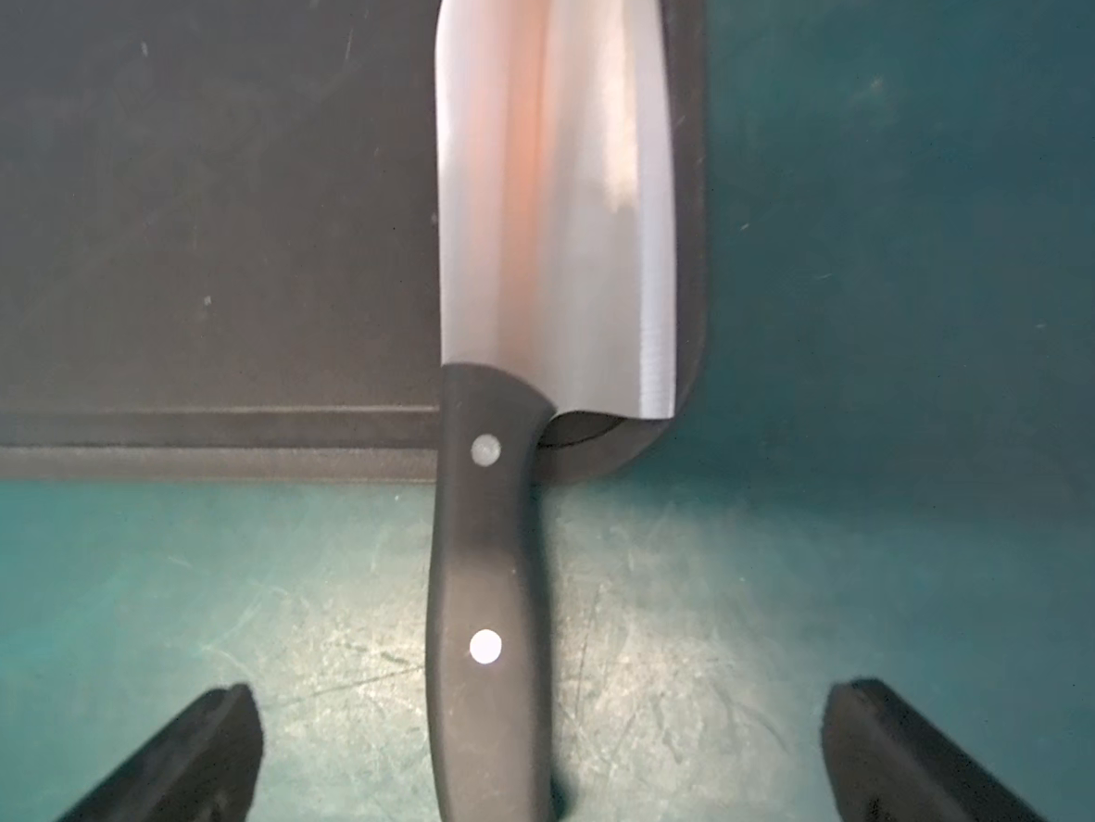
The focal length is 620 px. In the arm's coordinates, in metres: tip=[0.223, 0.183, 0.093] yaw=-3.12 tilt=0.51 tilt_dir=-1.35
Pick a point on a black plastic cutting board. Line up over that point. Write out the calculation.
Black plastic cutting board: at (121, 188)
Going straight down, the gripper lands at: (576, 598)
Gap right in the image ≈ -0.142 m
Gap up in the image ≈ 0.115 m
Image right, in the arm's axes = (cos(yaw), sin(yaw)) = (cos(-3.12), sin(-3.12)) = (-1.000, -0.022)
Image up, in the arm's axes = (-sin(yaw), cos(yaw)) = (0.022, -1.000)
Move = gap right * image right + gap up * image up = -0.142 * (-1.000, -0.022) + 0.115 * (0.022, -1.000) = (0.145, -0.112) m
New position = tip + move = (0.223, 0.183) + (0.145, -0.112) = (0.368, 0.071) m
Distance to move = sqrt(0.145^2 + (-0.112)^2) = 0.183 m
Already lined up (within 0.02 m)? 0.183 >= 0.02, so no
